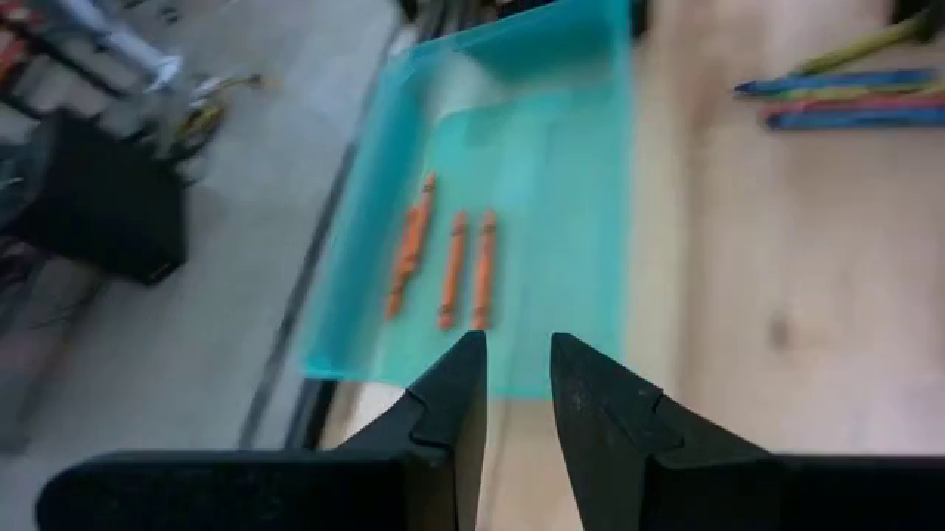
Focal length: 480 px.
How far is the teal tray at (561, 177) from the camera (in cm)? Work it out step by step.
True size ≈ 19.9 cm
Edge pixels: (348, 187), (630, 203)
Size in pixels = √((630 - 348)² + (203 - 187)²) = 282 px
Depth = focal length · true size / size in pixels = 480 · 19.9 / 282 = 33.9 cm
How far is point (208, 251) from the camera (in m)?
2.066
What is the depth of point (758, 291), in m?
0.249
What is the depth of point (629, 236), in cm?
29.5
